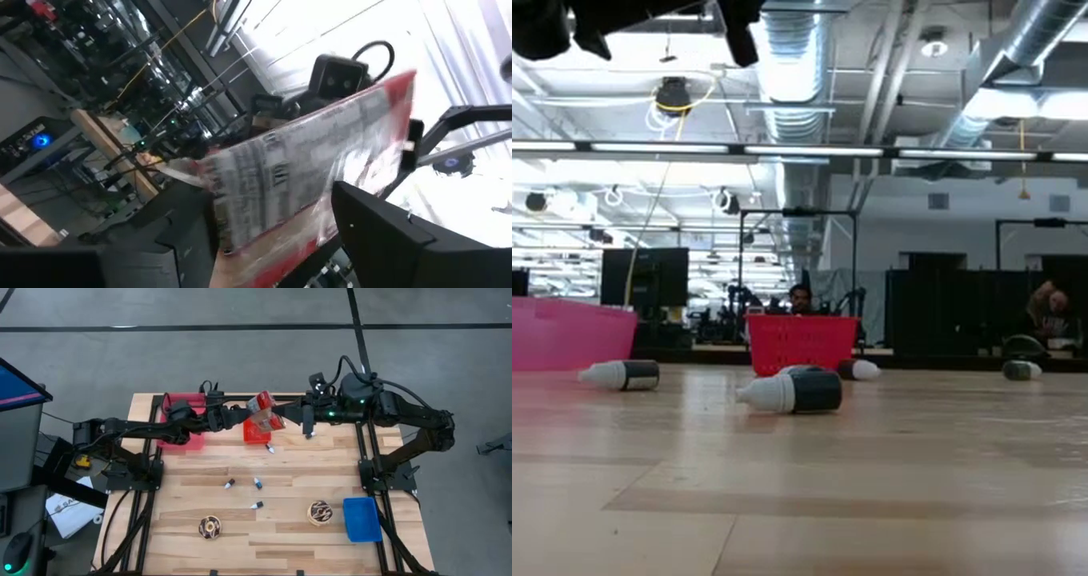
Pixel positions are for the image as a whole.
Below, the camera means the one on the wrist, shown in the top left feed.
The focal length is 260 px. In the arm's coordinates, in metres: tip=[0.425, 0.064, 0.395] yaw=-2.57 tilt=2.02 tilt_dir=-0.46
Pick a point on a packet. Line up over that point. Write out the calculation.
Packet: at (311, 173)
Where the gripper would land: (281, 191)
Offset right in the picture ≈ 0.004 m
Offset up in the picture ≈ 0.000 m
Picture right, in the arm's axes = (cos(yaw), sin(yaw)) = (cos(-2.57), sin(-2.57)) = (-0.841, -0.541)
Picture up, in the arm's axes = (-sin(yaw), cos(yaw)) = (0.541, -0.841)
Move = offset right × picture right + offset up × picture up = 0.004 × (-0.841, -0.541) + 0.000 × (0.541, -0.841) = (-0.003, -0.002) m
Goal = tip + move = (0.425, 0.064) + (-0.003, -0.002) = (0.422, 0.062) m
Length of the move = √((-0.003)² + (-0.002)²) = 0.004 m
Lined up to begin with (within 0.02 m)? 0.004 < 0.02, so yes
